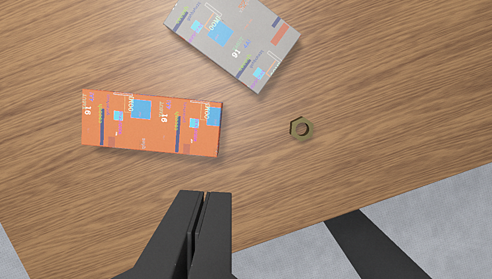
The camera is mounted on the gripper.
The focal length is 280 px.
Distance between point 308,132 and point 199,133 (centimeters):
12.8cm
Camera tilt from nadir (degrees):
9 deg
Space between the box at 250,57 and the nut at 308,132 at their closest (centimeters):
5.2cm
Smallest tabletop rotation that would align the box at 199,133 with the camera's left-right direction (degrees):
6 deg
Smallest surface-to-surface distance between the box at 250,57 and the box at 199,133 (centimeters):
3.1cm
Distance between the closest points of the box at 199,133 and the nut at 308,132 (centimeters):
8.4cm
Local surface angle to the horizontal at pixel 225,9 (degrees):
0 deg
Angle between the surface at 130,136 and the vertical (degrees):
90 deg
